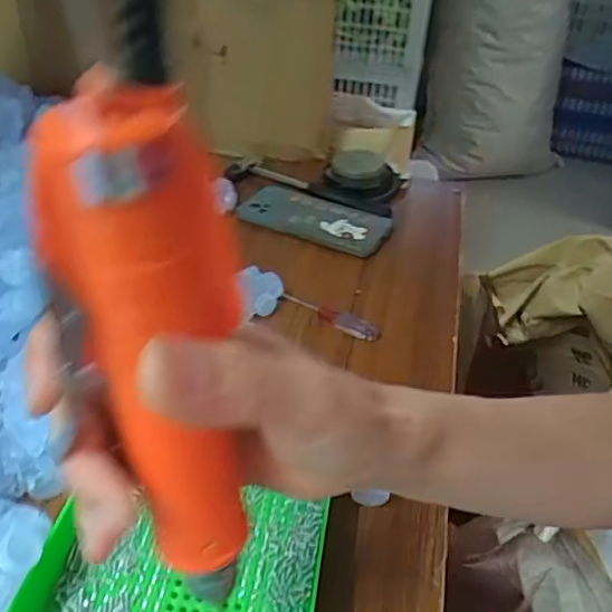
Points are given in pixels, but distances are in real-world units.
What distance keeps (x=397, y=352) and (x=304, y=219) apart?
0.680ft

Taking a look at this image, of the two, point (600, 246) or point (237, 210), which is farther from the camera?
point (600, 246)

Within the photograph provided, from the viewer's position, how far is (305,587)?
0.347 meters

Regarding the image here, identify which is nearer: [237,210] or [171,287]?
[171,287]

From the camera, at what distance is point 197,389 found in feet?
0.494

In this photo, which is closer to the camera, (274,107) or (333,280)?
(333,280)

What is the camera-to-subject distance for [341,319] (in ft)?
1.792

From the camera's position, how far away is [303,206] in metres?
0.700

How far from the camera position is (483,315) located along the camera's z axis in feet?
2.678

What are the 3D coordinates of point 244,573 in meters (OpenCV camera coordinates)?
(-0.035, 0.150, 0.351)

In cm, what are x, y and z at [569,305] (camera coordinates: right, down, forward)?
(33.8, -0.1, 80.2)

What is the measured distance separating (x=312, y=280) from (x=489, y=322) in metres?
0.284

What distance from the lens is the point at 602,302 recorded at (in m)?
0.739

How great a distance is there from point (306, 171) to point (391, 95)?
1.892m

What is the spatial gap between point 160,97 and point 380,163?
2.182ft

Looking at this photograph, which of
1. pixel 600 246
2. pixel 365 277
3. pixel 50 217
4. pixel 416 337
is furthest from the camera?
pixel 600 246

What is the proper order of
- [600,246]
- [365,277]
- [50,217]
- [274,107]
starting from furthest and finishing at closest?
1. [274,107]
2. [600,246]
3. [365,277]
4. [50,217]

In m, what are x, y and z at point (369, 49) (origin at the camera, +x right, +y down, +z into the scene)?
(0.224, -0.909, 2.216)

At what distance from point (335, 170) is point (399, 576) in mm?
502

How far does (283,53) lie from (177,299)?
0.793m

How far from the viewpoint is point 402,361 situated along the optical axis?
0.545 meters

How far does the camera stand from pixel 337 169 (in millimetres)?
751

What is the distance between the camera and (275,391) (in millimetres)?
170
